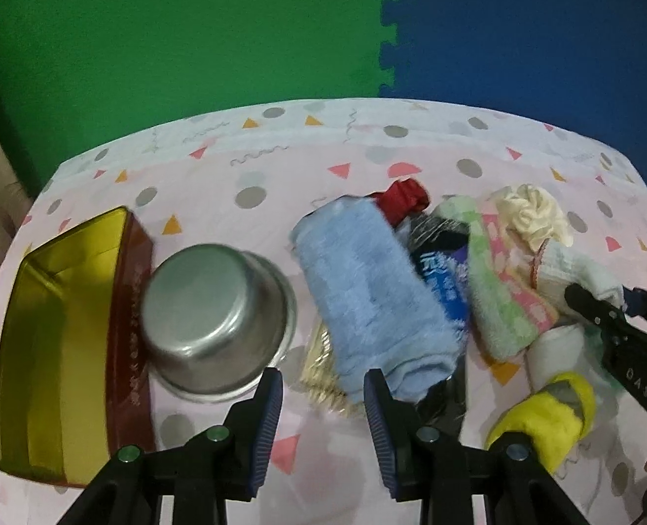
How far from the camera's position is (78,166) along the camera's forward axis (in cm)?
39.7

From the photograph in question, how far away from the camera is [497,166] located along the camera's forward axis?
0.318 m

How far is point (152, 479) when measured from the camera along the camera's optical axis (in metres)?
0.057

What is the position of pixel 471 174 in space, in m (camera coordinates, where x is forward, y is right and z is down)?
(0.307, 0.168, -0.105)

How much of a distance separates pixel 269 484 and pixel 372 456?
6.8 cm

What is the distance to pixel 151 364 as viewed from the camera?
0.648ft

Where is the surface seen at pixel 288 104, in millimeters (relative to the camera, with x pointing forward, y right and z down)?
(408, -51, -239)

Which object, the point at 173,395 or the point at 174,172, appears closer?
the point at 173,395

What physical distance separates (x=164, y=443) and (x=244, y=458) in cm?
15.5

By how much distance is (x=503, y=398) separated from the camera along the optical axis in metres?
0.173

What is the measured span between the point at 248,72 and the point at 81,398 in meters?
0.459

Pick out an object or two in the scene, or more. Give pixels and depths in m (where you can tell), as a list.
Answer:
- gold-lined tin box (56,344)
- upturned steel bowl (214,310): 0.180 m
- gold foil wrapper (322,369): 0.184 m

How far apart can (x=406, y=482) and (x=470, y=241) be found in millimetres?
182

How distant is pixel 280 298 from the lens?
219 millimetres

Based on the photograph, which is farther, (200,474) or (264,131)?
(264,131)

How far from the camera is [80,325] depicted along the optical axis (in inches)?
8.73

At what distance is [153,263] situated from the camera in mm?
258
